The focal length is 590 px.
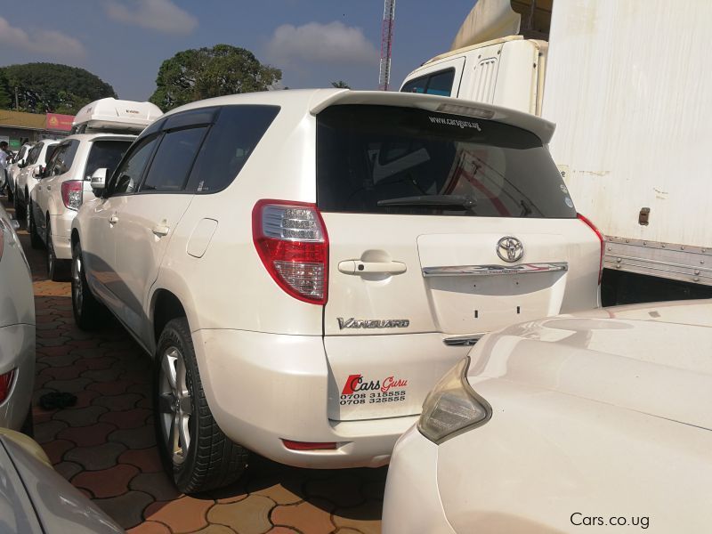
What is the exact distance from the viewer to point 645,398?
1144 millimetres

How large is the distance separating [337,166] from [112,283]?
7.15 ft

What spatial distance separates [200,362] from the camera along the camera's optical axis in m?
2.23

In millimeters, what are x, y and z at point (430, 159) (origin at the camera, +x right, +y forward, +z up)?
(299, 2365, 431)

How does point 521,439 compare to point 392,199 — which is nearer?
point 521,439

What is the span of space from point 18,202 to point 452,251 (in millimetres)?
13247

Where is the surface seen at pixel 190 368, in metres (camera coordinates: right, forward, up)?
(-0.66, 2.35, -0.41)

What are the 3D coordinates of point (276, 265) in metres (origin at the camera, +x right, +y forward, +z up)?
(-0.27, 2.02, 0.00)

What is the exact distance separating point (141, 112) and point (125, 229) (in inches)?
277

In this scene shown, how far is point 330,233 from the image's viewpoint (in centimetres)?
201

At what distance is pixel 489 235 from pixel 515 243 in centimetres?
12

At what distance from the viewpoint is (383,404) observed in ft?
6.79

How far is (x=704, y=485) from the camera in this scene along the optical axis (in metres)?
0.96

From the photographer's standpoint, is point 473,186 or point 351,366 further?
point 473,186

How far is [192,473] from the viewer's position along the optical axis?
2359 mm

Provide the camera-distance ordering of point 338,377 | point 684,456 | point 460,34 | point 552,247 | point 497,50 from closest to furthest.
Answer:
1. point 684,456
2. point 338,377
3. point 552,247
4. point 497,50
5. point 460,34

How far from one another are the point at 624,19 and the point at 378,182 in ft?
8.08

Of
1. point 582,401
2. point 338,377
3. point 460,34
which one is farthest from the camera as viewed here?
point 460,34

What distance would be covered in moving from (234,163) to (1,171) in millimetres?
4839

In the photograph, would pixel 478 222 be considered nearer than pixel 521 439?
No

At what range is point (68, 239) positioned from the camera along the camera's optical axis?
19.8 feet

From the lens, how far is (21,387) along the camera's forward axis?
2127 mm

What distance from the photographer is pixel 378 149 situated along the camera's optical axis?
7.40 ft
